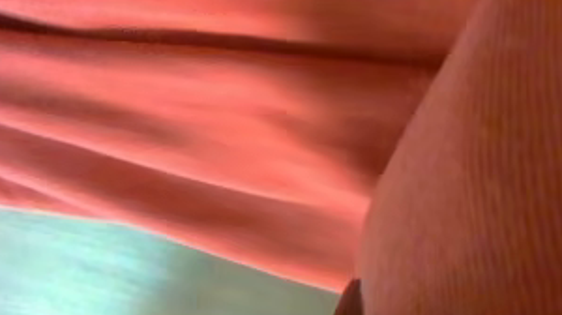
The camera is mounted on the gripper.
The camera is separated from the spot at column 362, row 111 by 5.9 inches.
From the lens, the spot at column 6, row 53 is about 7.4 inches away.
The camera sees the spot at column 315, row 132 at a depth of 6.3 inches.
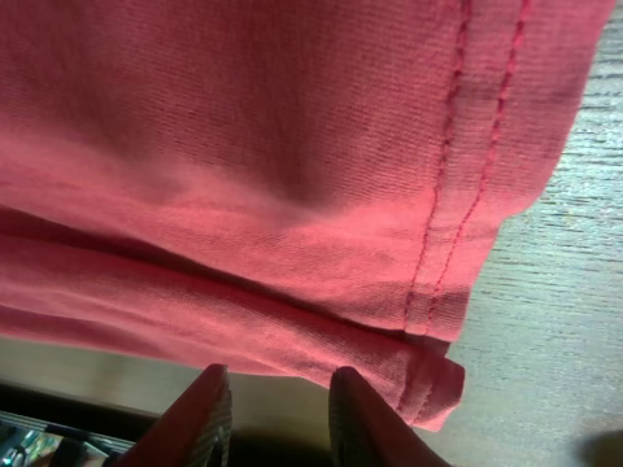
The camera is separated from the spot at column 573, row 151 by 3.6 inches.
From the lens, the spot at column 396, row 40 is about 2.7 inches away.
The camera sees the spot at column 550, row 96 at a depth of 2.9 inches.
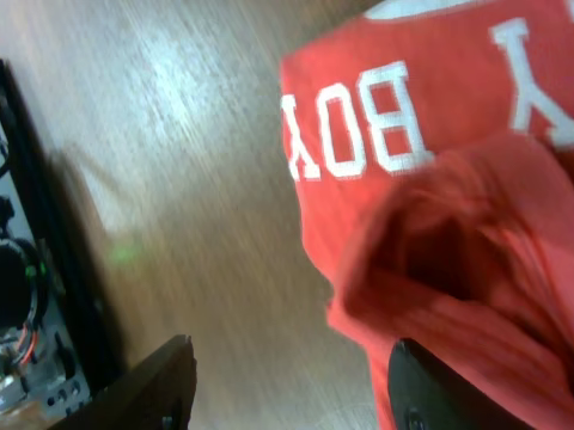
The camera is separated from the spot at column 531, row 214 by 4.5 inches.
From the lens, the spot at column 287, row 28 is about 8.2 inches away.
The camera sees the spot at column 42, row 36 at a depth of 12.5 inches.
